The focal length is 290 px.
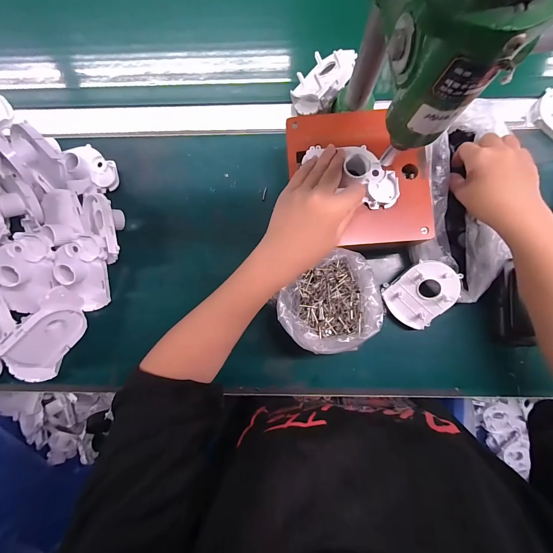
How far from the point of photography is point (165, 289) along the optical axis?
0.40m

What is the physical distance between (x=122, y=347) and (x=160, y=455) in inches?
7.69

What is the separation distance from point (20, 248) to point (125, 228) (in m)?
0.12

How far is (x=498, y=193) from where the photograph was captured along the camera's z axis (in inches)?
11.80

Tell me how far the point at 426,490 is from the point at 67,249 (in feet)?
1.45

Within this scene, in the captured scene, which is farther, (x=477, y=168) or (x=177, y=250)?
(x=177, y=250)

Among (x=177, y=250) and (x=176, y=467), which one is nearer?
(x=176, y=467)

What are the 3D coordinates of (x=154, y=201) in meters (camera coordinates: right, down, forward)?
(-0.170, -0.104, 0.408)

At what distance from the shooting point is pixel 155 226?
1.337 ft

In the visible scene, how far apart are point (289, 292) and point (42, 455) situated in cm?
75.7

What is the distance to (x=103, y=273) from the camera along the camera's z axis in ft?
1.24

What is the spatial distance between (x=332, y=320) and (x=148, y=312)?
249mm

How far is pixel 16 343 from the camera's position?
331 millimetres

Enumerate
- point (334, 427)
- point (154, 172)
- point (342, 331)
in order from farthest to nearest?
point (154, 172) > point (342, 331) > point (334, 427)

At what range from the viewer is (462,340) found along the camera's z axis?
36.8 cm

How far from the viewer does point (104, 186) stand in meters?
0.40

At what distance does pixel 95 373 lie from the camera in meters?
0.40

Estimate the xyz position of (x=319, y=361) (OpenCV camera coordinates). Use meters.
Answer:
(0.055, 0.108, 0.374)

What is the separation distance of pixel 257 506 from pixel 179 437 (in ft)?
0.31

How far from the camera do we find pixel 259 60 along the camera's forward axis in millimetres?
417

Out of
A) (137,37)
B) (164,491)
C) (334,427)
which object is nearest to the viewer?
(164,491)

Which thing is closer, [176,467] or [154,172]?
[176,467]

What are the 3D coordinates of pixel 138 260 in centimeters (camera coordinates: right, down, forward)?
(-19.0, -2.2, 40.5)
